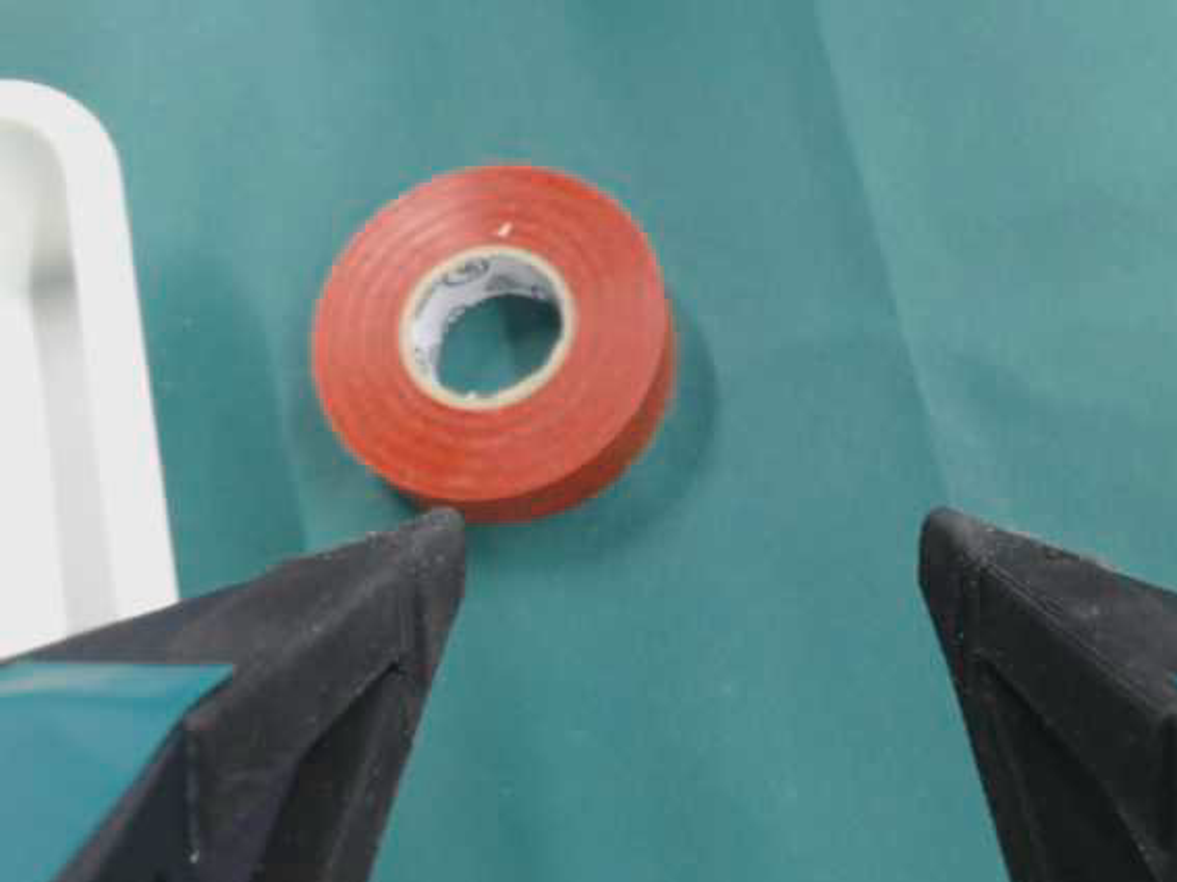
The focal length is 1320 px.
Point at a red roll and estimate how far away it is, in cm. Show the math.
Pixel: (528, 451)
Edge pixels: (314, 343), (673, 343)
Size in the image = 673 − 314 = 359 px
Actual size ≈ 7.5 cm
Distance from the camera = focal length × actual size / size in the image = 1320 × 7.5 / 359 = 27.6 cm
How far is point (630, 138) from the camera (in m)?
0.301
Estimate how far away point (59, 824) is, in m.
0.090
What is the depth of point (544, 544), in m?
0.274
